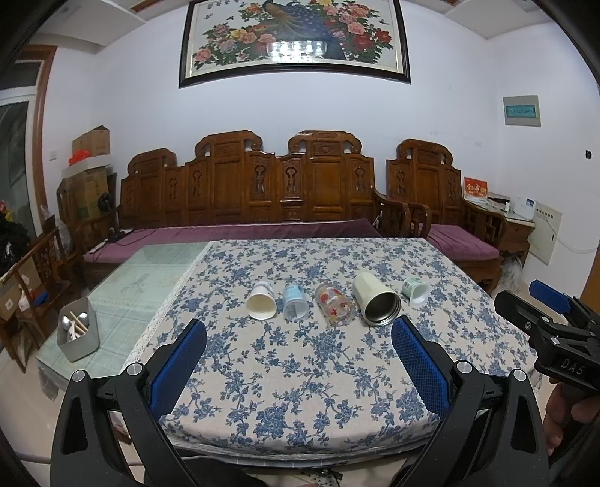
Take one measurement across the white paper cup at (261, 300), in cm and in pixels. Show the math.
Actual span ≈ 6.8 cm
Endpoints: (245, 304), (274, 298)
Span in pixels = √((274 − 245)² + (304 − 298)²) = 30 px
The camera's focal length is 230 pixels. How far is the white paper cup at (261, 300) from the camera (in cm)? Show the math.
Distance from the camera = focal length × actual span ÷ span in pixels = 230 × 6.8 ÷ 30 = 52.1 cm
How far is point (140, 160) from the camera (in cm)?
148.6
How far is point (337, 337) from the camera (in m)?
0.47
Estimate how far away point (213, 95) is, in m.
1.35
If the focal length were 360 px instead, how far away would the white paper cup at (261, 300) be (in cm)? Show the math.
Distance from the camera = focal length × actual span ÷ span in pixels = 360 × 6.8 ÷ 30 = 81.6 cm
